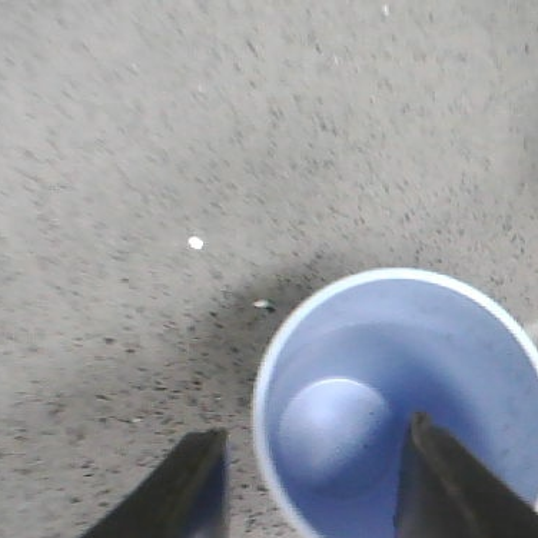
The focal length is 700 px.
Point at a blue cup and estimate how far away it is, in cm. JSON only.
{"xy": [389, 344], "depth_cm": 23.4}
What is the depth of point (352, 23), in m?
0.316
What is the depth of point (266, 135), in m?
0.300
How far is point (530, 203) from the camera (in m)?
0.308
